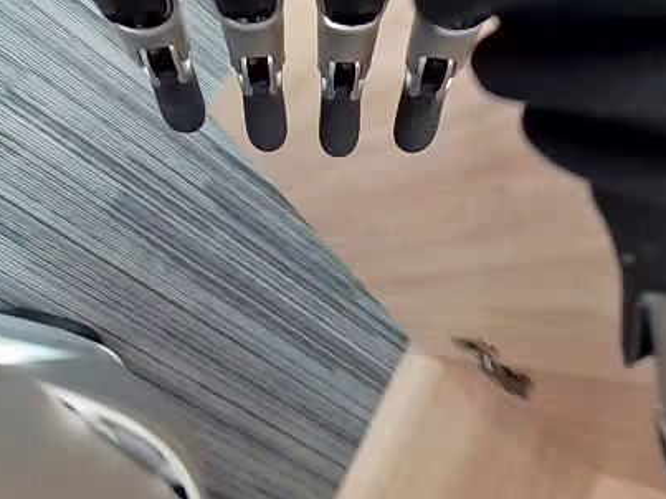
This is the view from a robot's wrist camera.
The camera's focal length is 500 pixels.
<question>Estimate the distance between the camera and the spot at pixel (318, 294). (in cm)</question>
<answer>67.2 centimetres</answer>
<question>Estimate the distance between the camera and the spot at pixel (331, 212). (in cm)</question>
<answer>55.6 centimetres</answer>
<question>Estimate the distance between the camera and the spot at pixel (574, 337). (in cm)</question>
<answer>44.5 centimetres</answer>
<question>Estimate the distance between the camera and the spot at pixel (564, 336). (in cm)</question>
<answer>45.2 centimetres</answer>
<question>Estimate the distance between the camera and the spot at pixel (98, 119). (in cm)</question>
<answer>56.7 centimetres</answer>
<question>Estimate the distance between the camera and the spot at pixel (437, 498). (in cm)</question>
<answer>64.5 centimetres</answer>
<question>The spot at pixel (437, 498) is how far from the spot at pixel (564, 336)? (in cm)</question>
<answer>31.5 centimetres</answer>
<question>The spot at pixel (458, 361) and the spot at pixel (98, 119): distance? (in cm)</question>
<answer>52.8 centimetres</answer>
